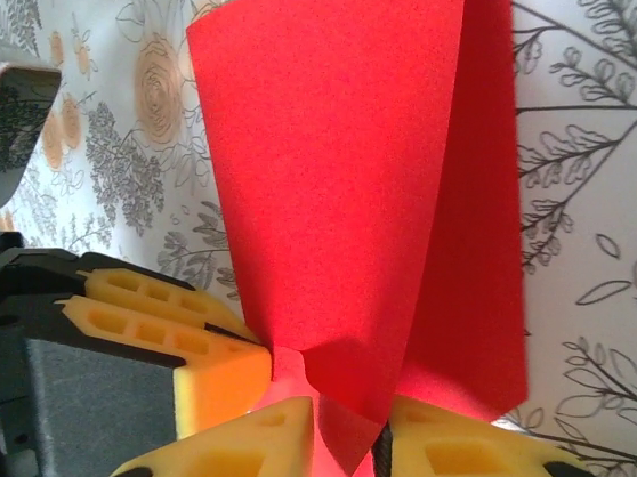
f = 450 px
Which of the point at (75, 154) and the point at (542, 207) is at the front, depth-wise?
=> the point at (542, 207)
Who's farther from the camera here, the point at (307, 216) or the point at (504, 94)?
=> the point at (307, 216)
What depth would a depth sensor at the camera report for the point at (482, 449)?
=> about 6.8 centimeters
